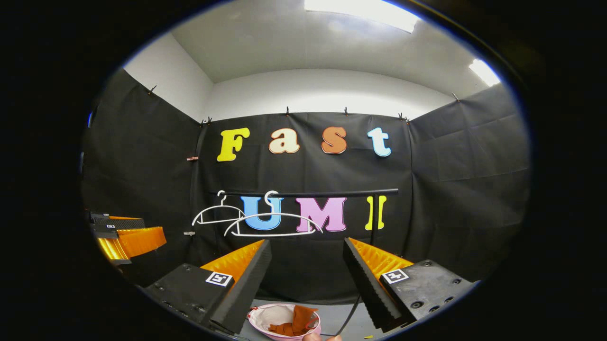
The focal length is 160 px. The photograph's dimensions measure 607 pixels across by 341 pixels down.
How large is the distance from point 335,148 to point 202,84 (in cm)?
220.4

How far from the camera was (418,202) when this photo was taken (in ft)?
2.934

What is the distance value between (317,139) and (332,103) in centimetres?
74.3

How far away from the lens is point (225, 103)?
1586mm

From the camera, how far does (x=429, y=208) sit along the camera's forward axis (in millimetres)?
803

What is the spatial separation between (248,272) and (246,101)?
77.36 inches

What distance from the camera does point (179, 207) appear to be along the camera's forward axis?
839mm

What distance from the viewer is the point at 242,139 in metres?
1.110

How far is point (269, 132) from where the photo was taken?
1.129 metres

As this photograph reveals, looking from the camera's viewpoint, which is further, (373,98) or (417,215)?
(373,98)

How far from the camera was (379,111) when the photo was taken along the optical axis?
1204 millimetres

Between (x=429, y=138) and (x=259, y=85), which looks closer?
(x=429, y=138)

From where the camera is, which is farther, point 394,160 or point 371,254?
point 394,160

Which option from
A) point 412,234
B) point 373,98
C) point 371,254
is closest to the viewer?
point 371,254

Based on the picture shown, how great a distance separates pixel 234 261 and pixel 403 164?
1.252 m

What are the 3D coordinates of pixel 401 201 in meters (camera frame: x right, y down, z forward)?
(0.726, 0.229, 0.957)

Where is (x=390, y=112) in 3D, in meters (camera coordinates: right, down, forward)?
(0.823, -0.663, 1.168)

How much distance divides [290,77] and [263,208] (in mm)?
1863

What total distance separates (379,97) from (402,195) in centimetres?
138.7

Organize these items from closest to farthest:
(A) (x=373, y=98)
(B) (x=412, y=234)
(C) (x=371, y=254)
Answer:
(C) (x=371, y=254) → (B) (x=412, y=234) → (A) (x=373, y=98)

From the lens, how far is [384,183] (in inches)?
39.33

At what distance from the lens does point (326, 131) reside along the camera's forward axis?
1117mm

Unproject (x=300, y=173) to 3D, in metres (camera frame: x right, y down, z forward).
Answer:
(-0.028, -0.009, 1.046)
